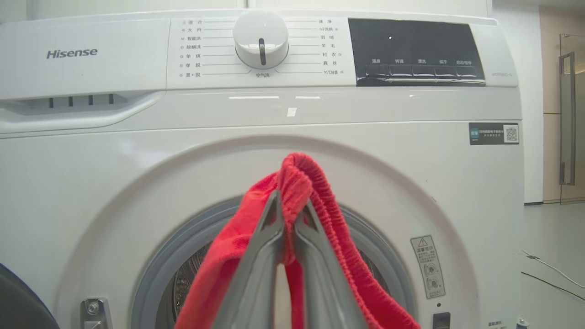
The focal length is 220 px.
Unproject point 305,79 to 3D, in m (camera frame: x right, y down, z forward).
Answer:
(0.012, -0.100, 0.225)

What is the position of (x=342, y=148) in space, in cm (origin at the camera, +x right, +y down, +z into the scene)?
(5.1, -3.0, 23.2)

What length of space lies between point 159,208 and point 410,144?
27.0 centimetres

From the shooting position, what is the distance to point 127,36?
21.9 cm

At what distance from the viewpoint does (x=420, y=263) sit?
0.837ft

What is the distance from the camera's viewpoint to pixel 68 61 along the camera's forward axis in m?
0.212

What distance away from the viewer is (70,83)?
209 mm

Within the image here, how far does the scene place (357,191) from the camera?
0.242 metres

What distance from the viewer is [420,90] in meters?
0.231

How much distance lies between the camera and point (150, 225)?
23.3 centimetres

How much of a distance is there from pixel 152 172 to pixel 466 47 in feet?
1.188

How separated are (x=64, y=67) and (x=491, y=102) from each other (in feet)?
1.475

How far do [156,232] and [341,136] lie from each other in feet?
0.717

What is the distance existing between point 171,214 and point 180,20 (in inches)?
8.00

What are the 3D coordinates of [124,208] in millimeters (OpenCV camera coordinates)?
(-173, 32, 226)

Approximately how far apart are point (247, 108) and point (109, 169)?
0.475 feet

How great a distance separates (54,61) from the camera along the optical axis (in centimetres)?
21.0

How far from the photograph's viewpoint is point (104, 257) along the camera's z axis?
0.231 meters
